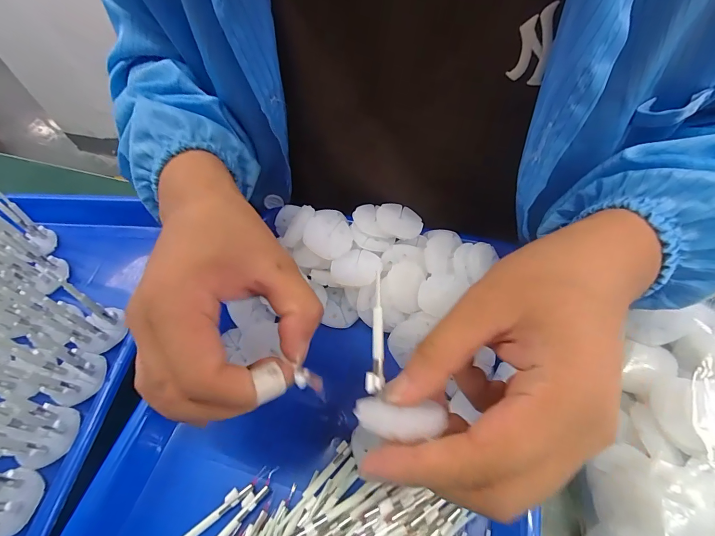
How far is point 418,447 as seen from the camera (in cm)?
13.8

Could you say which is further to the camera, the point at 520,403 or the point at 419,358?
the point at 419,358

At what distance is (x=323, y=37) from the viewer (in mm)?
212

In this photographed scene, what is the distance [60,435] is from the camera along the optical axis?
246 mm

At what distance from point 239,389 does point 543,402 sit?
0.405 feet

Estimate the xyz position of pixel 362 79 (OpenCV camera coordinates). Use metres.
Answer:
(0.003, -0.120, 0.227)

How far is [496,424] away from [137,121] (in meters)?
0.280

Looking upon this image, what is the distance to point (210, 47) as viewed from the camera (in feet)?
0.775

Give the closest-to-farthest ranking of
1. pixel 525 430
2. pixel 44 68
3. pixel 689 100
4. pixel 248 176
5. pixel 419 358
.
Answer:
pixel 525 430 → pixel 419 358 → pixel 689 100 → pixel 248 176 → pixel 44 68

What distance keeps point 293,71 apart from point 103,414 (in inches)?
10.20

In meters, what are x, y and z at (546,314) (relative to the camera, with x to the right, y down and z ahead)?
(0.076, 0.019, 0.144)

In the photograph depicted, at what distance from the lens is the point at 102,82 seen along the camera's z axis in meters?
1.437

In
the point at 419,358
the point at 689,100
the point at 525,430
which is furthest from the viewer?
the point at 689,100

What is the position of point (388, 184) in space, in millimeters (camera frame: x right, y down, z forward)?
(25, -68, 286)

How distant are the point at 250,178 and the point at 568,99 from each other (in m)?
0.218

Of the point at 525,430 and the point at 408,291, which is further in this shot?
the point at 408,291

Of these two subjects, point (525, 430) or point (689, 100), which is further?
point (689, 100)

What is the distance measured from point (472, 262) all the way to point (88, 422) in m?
0.283

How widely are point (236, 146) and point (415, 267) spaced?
160mm

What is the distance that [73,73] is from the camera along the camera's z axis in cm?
133.6

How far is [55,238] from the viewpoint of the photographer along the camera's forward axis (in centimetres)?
35.7

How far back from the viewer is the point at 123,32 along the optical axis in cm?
28.4

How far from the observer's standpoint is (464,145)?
24.1 cm
